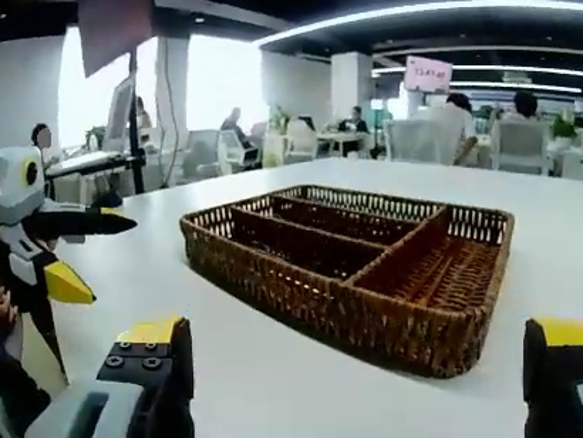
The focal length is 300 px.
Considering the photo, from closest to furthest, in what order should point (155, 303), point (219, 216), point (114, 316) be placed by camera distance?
1. point (114, 316)
2. point (155, 303)
3. point (219, 216)

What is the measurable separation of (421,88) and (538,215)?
8.868ft

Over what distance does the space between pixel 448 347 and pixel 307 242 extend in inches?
7.71

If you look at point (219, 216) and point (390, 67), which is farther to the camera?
point (390, 67)

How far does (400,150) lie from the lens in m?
2.25

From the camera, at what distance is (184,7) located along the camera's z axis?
341.9cm

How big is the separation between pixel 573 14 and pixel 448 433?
14.819 feet

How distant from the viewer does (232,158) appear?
395.6 cm

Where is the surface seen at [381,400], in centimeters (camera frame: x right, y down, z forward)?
(5.0, 11.4, 15.7)

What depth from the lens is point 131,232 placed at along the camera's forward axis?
486 millimetres

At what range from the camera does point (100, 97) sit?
120.96 inches

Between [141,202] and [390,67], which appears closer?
[141,202]

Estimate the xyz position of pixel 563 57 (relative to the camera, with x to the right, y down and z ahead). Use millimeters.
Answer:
(4308, -2627, 2835)

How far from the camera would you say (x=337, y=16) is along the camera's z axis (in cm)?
386.5

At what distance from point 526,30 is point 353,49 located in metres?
3.40

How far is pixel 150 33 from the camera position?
61.2cm

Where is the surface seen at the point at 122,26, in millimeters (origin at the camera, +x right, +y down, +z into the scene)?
(-539, -538, 658)

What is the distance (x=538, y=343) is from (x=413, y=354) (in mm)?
113

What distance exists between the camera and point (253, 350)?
0.706ft

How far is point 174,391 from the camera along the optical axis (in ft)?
0.25

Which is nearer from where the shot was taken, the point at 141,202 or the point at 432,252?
the point at 432,252

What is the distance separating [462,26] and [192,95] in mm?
4354

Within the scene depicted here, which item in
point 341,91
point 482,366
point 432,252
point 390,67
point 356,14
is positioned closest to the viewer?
point 482,366
